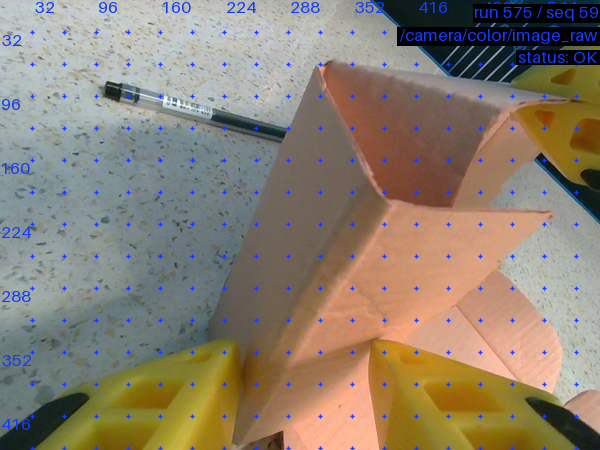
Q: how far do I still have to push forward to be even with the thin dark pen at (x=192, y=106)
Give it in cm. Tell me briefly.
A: 13.2 cm along the approach axis.
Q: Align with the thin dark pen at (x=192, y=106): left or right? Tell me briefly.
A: My answer: left.
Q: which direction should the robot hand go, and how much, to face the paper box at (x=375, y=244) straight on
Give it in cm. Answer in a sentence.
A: I'd say 1.1 cm right and 4.3 cm up.
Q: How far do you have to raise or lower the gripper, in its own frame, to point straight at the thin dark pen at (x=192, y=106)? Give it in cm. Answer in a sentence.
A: Jog 4.1 cm up.
